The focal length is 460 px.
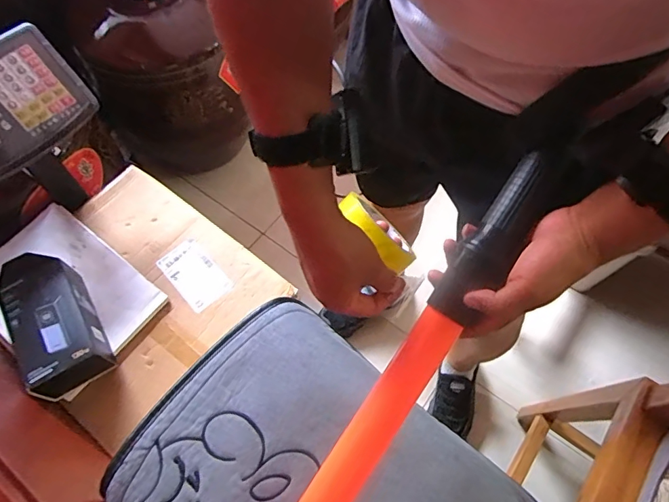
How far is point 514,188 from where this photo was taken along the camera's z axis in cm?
41.9

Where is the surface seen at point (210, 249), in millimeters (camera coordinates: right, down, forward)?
(-218, -3, 812)

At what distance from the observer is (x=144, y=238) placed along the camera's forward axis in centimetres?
82.7

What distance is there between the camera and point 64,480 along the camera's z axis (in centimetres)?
63.2

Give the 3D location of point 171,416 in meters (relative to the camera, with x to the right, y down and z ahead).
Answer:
(-0.184, 0.187, 0.525)

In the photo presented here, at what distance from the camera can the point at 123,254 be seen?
80.6 centimetres

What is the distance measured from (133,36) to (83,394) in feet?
2.587

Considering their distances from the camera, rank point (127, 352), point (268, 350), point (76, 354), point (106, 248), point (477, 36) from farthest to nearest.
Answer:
point (106, 248) > point (127, 352) > point (76, 354) > point (268, 350) > point (477, 36)

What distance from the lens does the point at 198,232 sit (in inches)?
32.60

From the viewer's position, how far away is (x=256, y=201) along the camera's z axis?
4.202 ft

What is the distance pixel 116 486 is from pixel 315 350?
0.256m

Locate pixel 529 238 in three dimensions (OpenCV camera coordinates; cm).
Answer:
(17.1, -1.1, 40.8)

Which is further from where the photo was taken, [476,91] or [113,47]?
[113,47]

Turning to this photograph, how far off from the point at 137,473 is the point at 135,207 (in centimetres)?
49.8

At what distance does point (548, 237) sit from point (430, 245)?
2.428ft

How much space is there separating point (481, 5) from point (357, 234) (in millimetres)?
180

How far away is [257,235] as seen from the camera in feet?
4.082

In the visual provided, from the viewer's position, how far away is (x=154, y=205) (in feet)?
2.791

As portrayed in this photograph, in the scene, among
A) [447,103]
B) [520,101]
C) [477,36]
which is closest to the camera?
[477,36]

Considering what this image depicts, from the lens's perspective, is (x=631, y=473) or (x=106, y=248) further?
(x=106, y=248)

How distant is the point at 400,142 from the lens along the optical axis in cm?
55.3

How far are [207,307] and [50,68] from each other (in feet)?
1.400

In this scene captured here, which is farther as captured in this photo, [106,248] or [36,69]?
[106,248]
